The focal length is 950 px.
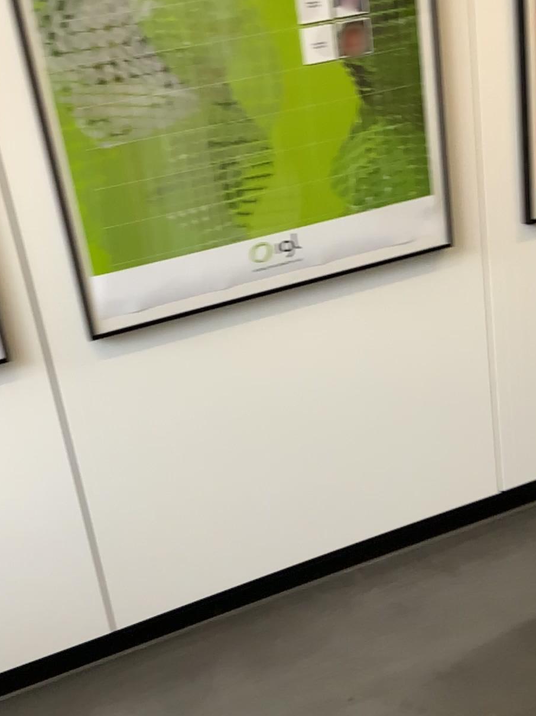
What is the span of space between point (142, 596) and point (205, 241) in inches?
36.0

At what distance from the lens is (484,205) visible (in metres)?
2.37

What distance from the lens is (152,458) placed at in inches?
89.6

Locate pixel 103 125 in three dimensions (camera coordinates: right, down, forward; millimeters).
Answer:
(-342, -481, 1947)

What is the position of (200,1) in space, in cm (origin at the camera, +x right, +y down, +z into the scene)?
(-14, -74, 192)

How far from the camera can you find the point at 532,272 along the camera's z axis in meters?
2.49

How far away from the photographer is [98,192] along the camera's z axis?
6.53 feet

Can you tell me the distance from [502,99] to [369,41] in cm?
41

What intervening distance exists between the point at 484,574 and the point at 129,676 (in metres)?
0.93

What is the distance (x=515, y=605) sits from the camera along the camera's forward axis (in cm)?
236

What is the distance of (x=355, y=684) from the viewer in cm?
221

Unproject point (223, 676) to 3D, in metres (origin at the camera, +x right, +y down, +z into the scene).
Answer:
(-0.11, 0.75, 2.30)

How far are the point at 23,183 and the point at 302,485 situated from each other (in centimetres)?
104

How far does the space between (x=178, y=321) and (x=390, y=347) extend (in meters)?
0.57

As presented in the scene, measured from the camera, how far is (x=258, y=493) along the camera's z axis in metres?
2.42

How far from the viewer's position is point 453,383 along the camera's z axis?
2524 mm

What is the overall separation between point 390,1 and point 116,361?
1.02 m

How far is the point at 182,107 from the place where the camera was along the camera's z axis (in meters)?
1.99
